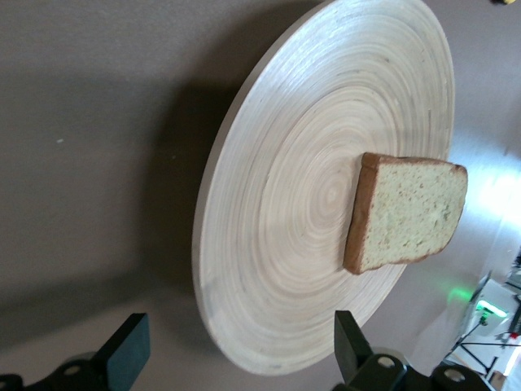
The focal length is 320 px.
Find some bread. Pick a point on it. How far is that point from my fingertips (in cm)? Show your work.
Where the fingertips would meet: at (243, 318), depth ≈ 16.4 cm
Bread: at (409, 199), depth ≈ 30.4 cm
Ahead = object depth - fingertip depth = 30.4 - 16.4 = 14.0 cm
Right of the fingertips ≈ 15.2 cm
Down from the fingertips ≈ -6.2 cm
Distance = √(ahead² + right² + down²) = √(14.0² + 15.2² + (-6.2)²) = 21.6 cm
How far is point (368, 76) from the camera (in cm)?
23.9
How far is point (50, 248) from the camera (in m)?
0.152
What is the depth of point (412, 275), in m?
0.530
